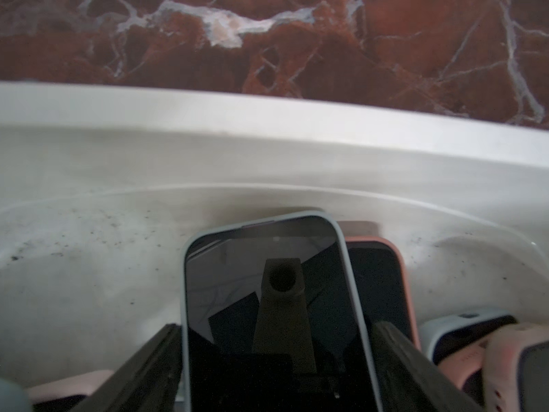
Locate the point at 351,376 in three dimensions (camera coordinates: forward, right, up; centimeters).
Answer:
(8.3, 2.8, -5.8)

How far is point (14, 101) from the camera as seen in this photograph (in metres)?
0.047

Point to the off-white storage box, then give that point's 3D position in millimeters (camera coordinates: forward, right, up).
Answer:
(270, 117), at (50, -1, 18)

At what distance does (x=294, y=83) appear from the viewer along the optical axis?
13.3 centimetres

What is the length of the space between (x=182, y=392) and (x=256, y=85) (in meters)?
0.141

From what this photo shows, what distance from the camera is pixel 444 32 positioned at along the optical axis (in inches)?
5.64

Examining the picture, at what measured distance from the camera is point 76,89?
48 millimetres

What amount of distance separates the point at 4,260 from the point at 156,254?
7.0cm

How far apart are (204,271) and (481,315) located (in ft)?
0.466

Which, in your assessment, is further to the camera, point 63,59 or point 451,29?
point 451,29

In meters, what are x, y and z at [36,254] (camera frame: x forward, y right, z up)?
(0.115, -0.117, -0.022)

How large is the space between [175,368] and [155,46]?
14.8cm

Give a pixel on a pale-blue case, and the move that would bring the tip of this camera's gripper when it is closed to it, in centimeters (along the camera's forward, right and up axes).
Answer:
(220,285), offset (0.1, -2.4, 1.9)

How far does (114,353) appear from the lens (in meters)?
0.115

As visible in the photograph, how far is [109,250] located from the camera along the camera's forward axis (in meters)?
0.118

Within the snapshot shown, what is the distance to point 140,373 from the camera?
6.9cm

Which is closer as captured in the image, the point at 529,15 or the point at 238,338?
the point at 238,338

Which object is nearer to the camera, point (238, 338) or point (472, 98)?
point (238, 338)

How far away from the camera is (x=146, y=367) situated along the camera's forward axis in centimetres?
7.2
